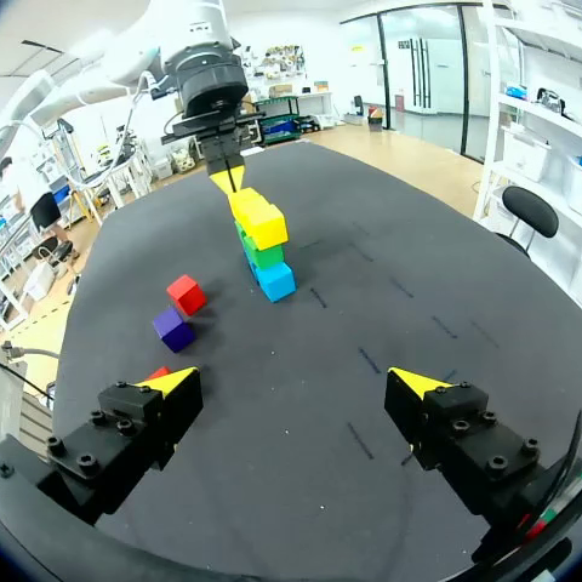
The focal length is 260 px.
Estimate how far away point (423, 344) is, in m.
0.21
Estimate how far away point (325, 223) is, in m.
0.37
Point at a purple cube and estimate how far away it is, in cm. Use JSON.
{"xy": [171, 327], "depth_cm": 22.5}
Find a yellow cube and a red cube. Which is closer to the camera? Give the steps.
Yellow cube: pixel (266, 227), depth ≈ 23.1 cm
Red cube: pixel (186, 291), depth ≈ 26.1 cm
Comparison: 23.1 < 26.1
Closer to the camera: yellow cube
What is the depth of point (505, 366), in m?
0.18
